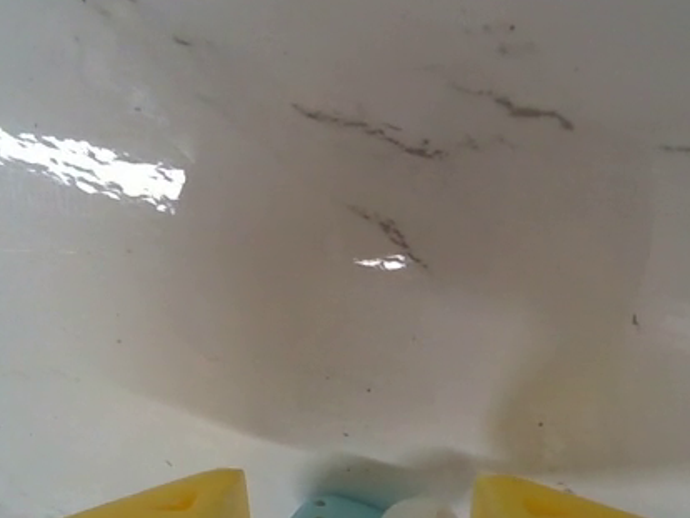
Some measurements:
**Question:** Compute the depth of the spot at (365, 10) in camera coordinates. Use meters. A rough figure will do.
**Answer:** 0.06 meters

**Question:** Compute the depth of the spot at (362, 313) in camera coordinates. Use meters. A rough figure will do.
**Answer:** 0.09 meters

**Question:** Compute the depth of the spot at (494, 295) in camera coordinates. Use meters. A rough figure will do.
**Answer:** 0.08 meters

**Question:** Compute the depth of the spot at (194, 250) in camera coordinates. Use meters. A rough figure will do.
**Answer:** 0.08 meters

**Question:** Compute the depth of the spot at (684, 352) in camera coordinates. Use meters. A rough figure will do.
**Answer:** 0.08 meters

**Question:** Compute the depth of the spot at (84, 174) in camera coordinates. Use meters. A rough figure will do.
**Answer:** 0.08 meters

